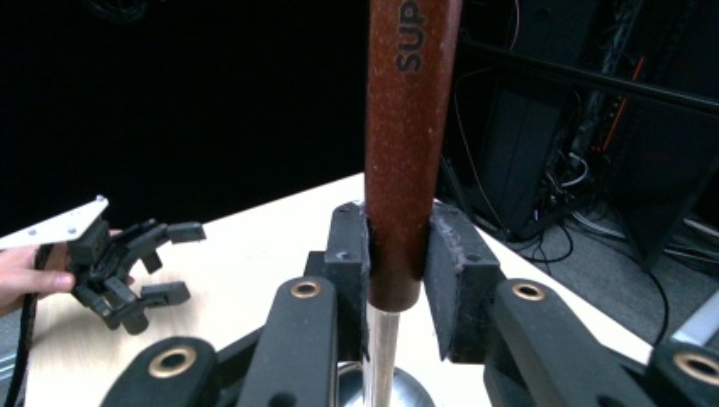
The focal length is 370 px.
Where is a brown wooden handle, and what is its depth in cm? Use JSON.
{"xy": [412, 24], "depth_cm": 6.7}
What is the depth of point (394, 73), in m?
0.072
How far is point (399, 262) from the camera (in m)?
0.094
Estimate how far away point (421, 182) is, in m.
0.084
